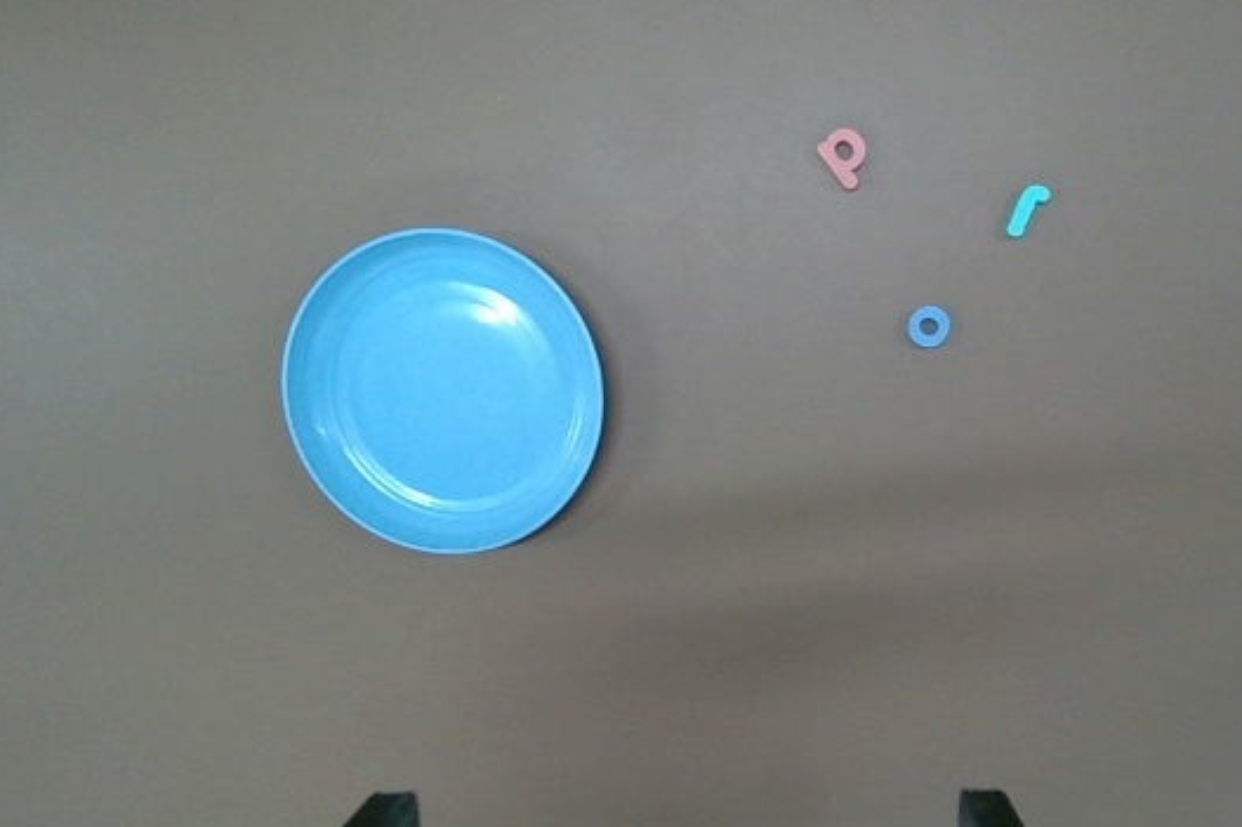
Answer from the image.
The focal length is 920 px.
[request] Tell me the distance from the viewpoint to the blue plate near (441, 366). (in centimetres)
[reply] Around 56.7 cm
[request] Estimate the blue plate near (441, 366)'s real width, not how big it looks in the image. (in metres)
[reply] Around 0.195 m
